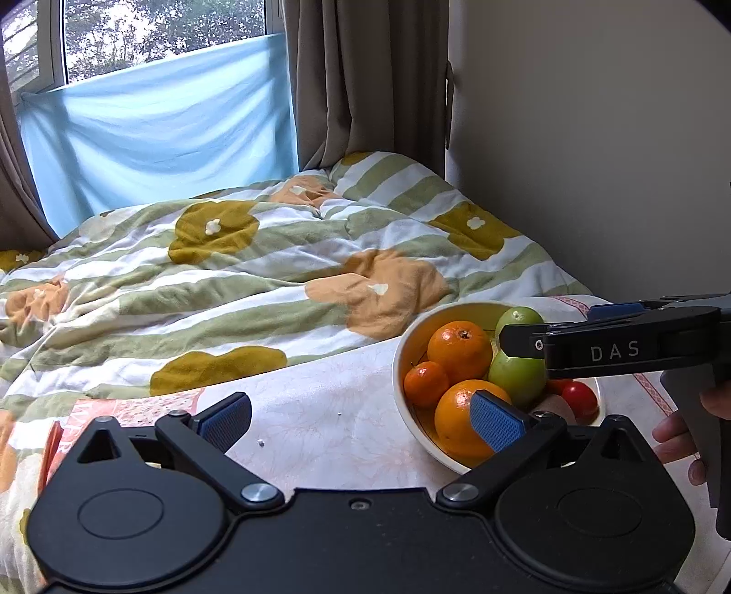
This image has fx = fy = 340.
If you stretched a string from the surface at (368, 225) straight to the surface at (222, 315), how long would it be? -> 41.1 cm.
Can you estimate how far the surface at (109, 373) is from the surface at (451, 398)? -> 63.7 cm.
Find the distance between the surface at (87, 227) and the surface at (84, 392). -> 73.9 cm.
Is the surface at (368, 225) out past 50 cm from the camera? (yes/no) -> Yes.
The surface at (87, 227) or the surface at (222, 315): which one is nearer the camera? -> The surface at (222, 315).
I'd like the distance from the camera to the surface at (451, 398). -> 24.1 cm.
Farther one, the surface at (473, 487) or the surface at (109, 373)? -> The surface at (109, 373).
